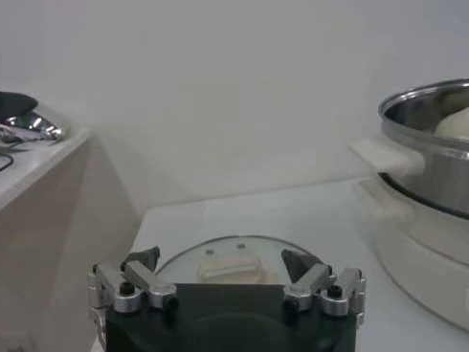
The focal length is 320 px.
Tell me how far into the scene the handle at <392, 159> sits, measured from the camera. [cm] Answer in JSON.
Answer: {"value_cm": 31.7}
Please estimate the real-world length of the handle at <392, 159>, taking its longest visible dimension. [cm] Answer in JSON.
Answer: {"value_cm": 8.2}
